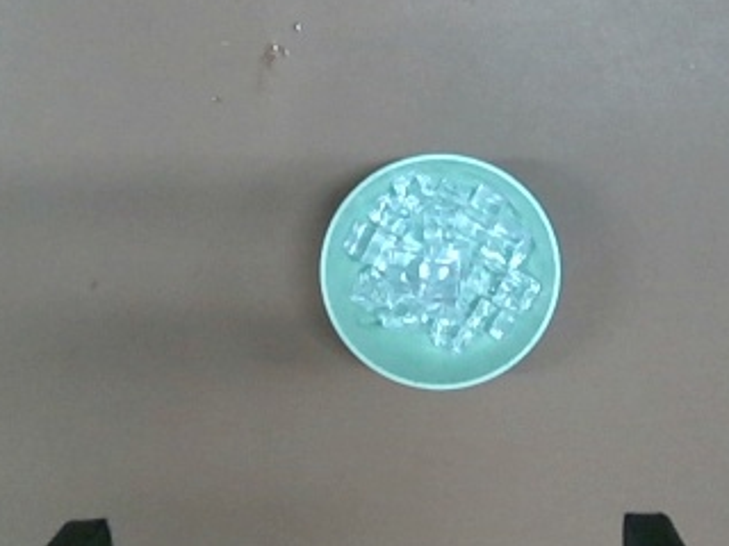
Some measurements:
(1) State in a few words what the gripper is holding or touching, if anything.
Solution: Nothing; it's empty.
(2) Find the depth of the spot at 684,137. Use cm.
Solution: 51.1
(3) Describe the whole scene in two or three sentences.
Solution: A round, pale green bowl filled with clear, ice-like cubes sits on a plain brownish-grey surface, seen from above. A few tiny specks are scattered on the surface toward the upper left. Two dark gripper tips show at the bottom edge of the photo.
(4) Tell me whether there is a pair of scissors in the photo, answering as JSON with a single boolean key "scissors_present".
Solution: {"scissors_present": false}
